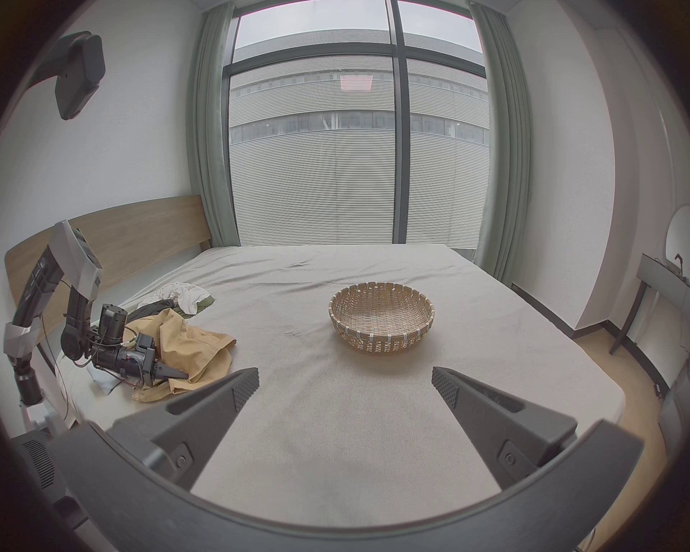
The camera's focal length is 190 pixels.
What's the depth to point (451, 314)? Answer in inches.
21.2

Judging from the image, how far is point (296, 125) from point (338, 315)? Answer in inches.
58.3

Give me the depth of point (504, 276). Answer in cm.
130.3

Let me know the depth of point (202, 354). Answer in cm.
31.2

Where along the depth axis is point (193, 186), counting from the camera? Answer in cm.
120.4

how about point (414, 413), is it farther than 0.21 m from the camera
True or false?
true

